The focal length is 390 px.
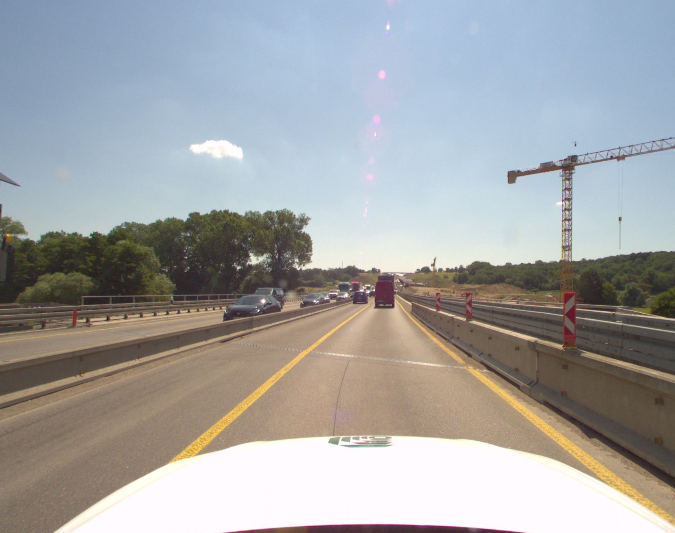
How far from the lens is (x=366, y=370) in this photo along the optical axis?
24.1 ft

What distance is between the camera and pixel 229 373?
7.18 metres

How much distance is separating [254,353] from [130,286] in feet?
261

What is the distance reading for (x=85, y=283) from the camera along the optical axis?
75180 mm

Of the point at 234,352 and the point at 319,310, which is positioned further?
the point at 319,310

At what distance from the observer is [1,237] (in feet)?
49.7

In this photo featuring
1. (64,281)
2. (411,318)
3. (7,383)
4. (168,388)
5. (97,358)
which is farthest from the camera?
(64,281)

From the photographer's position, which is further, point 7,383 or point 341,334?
point 341,334

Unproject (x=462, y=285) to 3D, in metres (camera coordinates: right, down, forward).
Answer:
(3.25, 0.50, 9.88)

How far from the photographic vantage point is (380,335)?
13.8m

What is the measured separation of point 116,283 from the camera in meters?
78.8

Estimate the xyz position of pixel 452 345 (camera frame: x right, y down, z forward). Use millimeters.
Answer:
(3318, 2226, 10816)

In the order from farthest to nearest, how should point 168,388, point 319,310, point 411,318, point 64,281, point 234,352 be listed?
point 64,281, point 319,310, point 411,318, point 234,352, point 168,388

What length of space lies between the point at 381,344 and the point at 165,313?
19.9 metres

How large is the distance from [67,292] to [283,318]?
237ft

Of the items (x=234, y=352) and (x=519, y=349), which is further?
(x=234, y=352)

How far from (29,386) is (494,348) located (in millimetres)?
7579

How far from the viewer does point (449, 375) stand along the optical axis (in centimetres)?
683

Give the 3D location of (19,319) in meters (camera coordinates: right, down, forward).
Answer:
(-11.85, 2.00, 15.01)

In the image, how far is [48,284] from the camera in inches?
2975

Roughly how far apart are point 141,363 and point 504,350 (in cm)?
707

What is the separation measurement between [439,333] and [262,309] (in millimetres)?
8800

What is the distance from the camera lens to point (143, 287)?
79.5 meters
